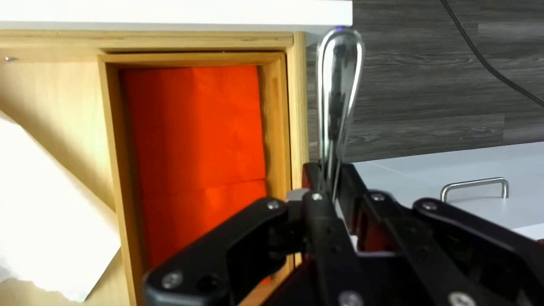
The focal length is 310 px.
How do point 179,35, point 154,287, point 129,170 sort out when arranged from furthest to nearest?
point 129,170 > point 179,35 > point 154,287

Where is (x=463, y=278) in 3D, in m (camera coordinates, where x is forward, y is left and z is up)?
(0.076, -0.046, -0.030)

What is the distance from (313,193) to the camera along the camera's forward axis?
0.425 ft

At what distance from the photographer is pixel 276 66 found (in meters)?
0.296

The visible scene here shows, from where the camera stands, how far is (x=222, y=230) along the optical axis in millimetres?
104

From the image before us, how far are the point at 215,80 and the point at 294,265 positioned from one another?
8.26 inches

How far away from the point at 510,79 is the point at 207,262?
1769mm

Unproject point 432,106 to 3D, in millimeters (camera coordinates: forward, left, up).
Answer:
(1337, -676, 201)

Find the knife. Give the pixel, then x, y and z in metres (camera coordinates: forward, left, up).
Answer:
(334, 93), at (0.144, -0.028, 0.028)

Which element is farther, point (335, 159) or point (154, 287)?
point (335, 159)

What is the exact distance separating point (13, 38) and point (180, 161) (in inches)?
6.48

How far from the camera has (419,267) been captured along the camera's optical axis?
82 mm

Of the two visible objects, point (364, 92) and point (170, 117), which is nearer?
point (170, 117)

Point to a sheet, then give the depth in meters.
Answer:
(47,221), 0.302 meters

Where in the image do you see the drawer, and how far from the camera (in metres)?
(300, 127), 0.283 metres

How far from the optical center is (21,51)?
0.799 ft

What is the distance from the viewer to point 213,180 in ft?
1.112

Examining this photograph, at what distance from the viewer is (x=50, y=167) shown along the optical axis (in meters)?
0.293

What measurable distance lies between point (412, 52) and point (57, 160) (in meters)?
1.302

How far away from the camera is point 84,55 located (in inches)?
10.59
